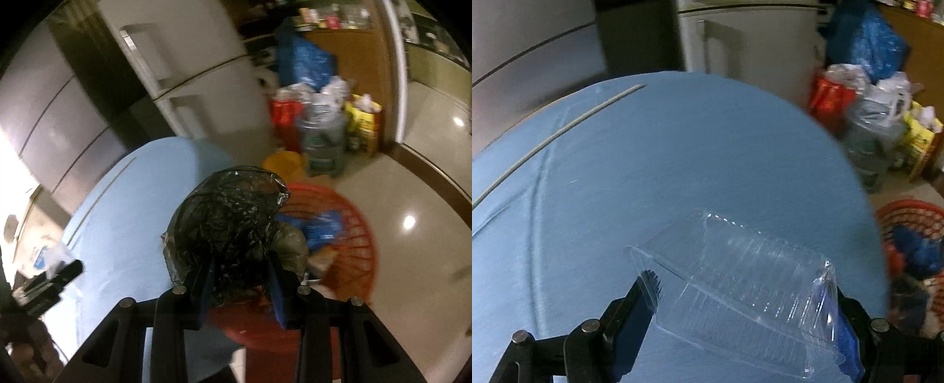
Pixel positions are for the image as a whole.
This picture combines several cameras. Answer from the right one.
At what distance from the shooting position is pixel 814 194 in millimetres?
259

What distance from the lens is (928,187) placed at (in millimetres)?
972

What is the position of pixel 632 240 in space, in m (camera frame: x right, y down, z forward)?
(-0.076, 0.048, 0.249)

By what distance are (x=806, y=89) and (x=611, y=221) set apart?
97.8 cm

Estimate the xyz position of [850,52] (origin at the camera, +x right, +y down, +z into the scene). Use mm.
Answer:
(670, -696, 992)

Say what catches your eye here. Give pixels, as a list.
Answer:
- clear plastic container (746, 288)

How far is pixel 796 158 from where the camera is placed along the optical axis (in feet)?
0.992

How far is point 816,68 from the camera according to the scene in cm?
96.3

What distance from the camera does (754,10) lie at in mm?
671

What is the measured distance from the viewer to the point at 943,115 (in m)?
0.794

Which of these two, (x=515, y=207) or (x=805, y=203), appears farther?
(x=515, y=207)

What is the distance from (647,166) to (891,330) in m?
0.309

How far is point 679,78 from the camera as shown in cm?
52.9

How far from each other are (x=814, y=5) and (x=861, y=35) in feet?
1.325

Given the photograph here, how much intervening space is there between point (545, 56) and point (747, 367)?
79.5 cm

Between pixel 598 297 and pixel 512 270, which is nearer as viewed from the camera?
pixel 598 297

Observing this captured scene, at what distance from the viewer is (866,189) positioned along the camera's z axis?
3.122 ft
